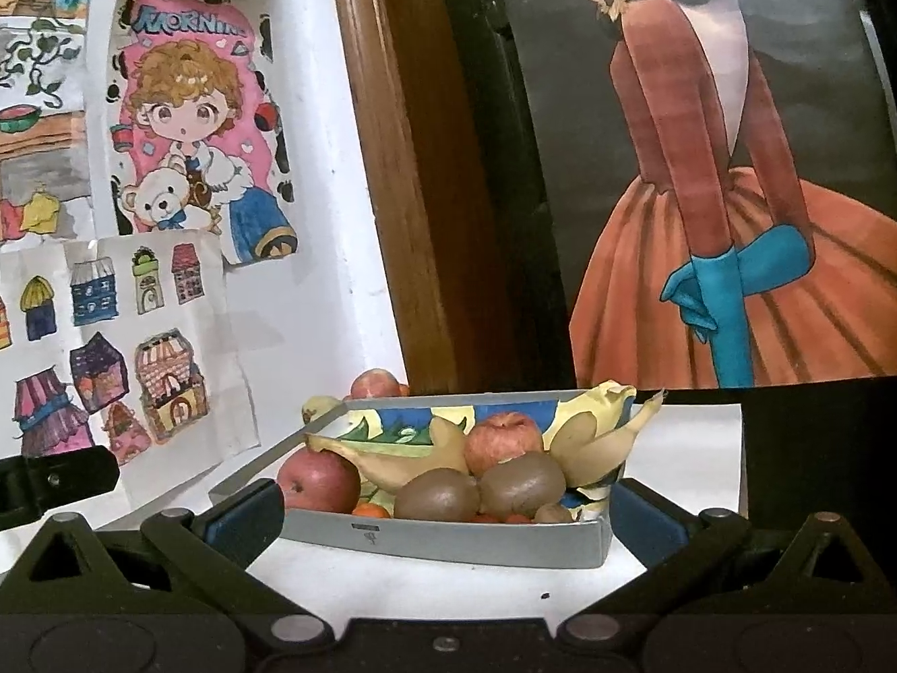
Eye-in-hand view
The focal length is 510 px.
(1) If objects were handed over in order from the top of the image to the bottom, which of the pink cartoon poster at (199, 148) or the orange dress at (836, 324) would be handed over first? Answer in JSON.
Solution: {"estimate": "the pink cartoon poster"}
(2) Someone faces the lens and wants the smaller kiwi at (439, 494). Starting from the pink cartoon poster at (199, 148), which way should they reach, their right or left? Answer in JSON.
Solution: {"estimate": "left"}
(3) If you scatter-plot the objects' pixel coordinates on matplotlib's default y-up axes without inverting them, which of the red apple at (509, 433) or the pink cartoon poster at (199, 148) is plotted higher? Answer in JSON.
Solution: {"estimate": "the red apple"}
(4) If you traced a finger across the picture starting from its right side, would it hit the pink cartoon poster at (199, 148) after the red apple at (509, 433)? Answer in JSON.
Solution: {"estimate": "yes"}
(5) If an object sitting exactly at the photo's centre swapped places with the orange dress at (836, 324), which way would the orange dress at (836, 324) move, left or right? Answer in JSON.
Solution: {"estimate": "left"}
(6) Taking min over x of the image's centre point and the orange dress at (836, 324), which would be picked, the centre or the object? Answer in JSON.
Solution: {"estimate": "the centre"}
